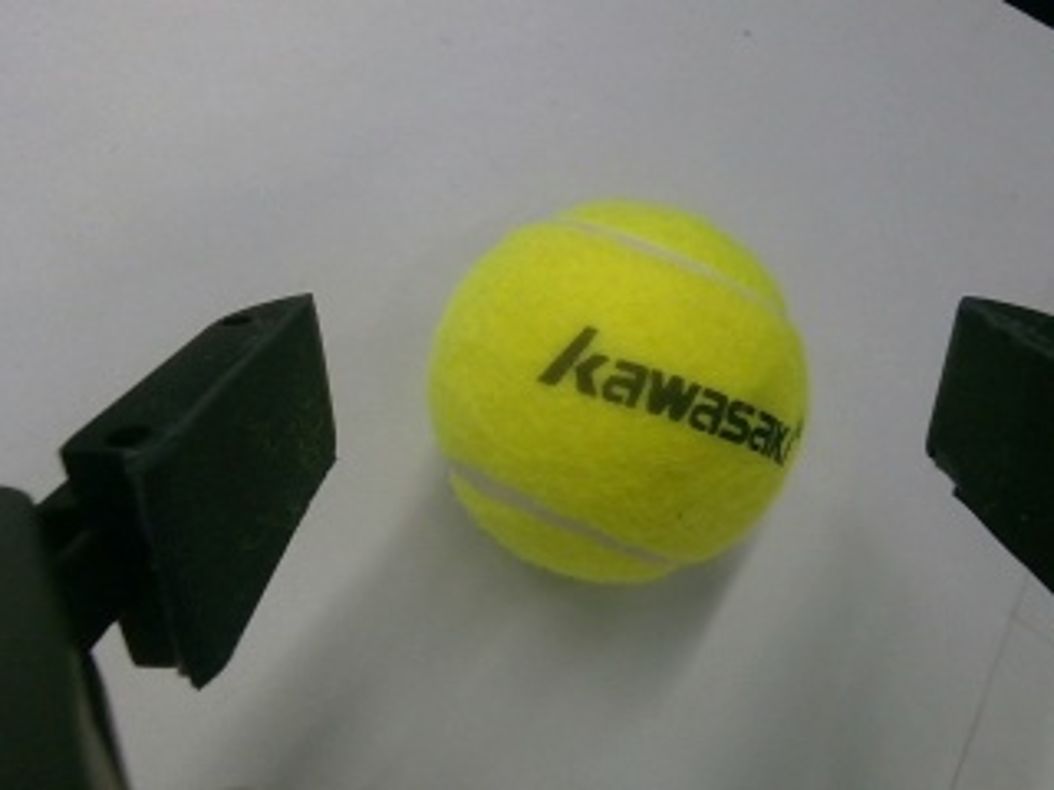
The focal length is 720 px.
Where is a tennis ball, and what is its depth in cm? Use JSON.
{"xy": [617, 353], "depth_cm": 9.9}
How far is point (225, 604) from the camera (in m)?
0.074
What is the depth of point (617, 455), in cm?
10.0
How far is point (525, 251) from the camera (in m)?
0.110
